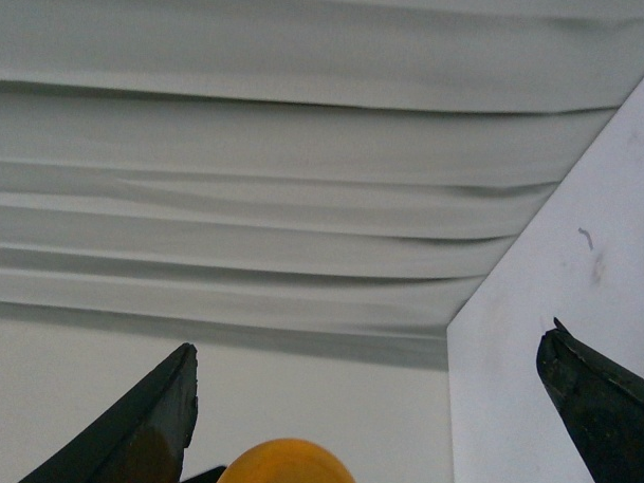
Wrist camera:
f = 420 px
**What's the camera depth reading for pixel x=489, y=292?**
Approximately 0.690 metres.

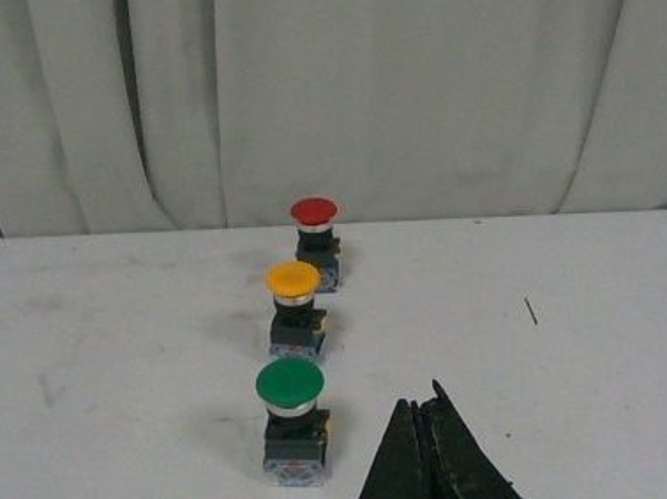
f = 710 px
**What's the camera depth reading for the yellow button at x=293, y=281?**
Approximately 0.487 metres.

